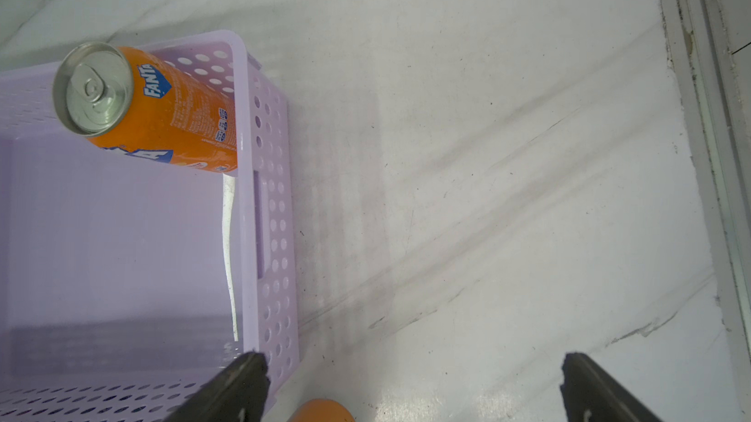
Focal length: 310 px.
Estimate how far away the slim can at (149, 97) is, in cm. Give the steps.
Actual size: about 6.2 cm
Edges: (138, 157), (158, 58)
Size in the image = sqrt((158 - 138)^2 + (157 - 58)^2) = 101 px
Distance from the camera = focal length * actual size / size in the image = 310 * 6.2 / 101 = 19.0 cm
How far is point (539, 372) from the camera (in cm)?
24.6
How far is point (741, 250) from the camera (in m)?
0.246
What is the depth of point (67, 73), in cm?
18.6
